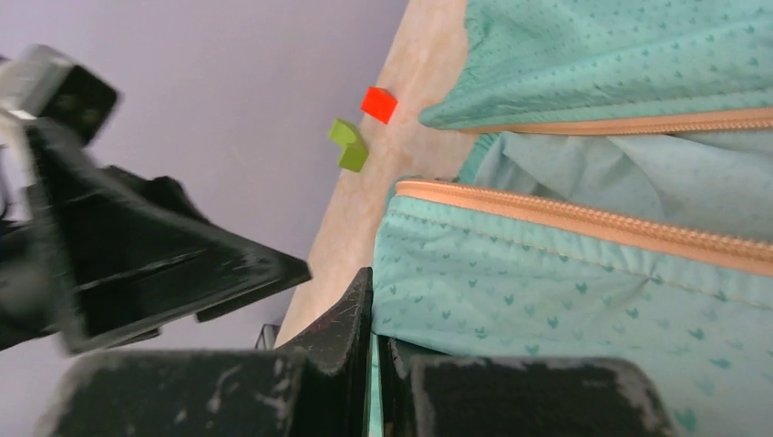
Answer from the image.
Q: How wide should I open the fingers to get around the red block (cm)? Format: JSON
A: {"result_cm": 3.4}
